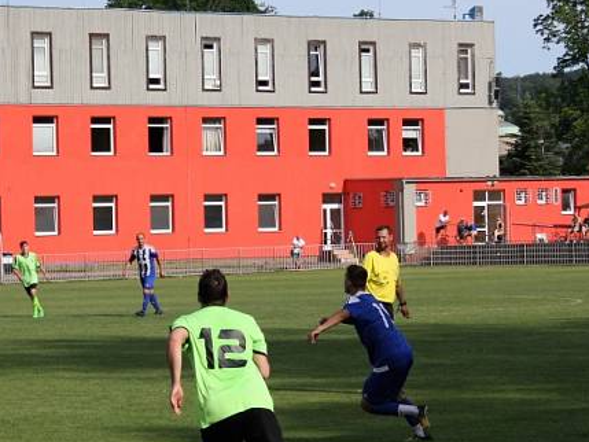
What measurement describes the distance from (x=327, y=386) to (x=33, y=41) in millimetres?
54600

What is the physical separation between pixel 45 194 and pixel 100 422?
57.3 meters

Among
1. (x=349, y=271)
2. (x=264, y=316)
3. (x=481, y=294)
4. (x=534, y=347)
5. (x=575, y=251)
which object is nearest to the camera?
(x=349, y=271)

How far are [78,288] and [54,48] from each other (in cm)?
1983

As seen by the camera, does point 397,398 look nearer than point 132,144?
Yes

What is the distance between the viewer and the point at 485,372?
22.5m

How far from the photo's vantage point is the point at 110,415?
18.2 m

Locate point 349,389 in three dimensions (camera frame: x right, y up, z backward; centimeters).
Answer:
(69, -212, -2078)

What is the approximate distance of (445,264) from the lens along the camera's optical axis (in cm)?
7156

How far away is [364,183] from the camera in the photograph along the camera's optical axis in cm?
7994

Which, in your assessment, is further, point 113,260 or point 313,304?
point 113,260

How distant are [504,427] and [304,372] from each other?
686cm

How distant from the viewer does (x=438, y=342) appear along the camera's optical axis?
2821 cm

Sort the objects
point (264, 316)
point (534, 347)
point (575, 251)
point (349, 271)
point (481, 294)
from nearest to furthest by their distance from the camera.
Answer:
point (349, 271), point (534, 347), point (264, 316), point (481, 294), point (575, 251)

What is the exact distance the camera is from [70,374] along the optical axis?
23.6 m

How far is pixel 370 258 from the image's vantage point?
2314cm

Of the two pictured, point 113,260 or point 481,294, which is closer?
point 481,294

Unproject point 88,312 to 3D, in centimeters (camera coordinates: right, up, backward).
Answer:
(-512, -227, -4074)

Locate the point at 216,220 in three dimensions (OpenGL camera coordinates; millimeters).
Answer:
(-3743, 33, -78539)

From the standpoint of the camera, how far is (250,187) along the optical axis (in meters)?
79.0

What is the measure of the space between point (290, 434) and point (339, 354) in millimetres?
9973

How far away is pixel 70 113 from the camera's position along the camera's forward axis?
74465 mm

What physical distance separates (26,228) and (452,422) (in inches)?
2283
